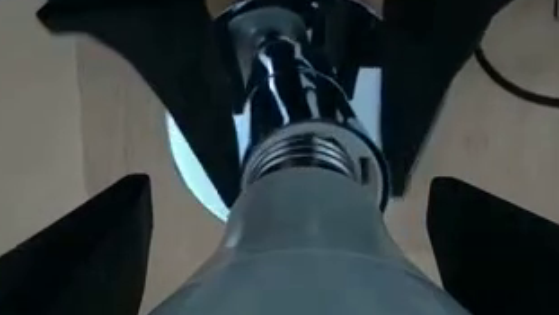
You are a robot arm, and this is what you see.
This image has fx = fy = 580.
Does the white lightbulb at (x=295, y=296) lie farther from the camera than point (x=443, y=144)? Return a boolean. false
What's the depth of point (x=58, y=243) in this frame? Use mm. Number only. 73
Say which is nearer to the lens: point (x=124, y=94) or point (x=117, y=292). point (x=117, y=292)
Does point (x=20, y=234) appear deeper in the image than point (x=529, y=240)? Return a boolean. true
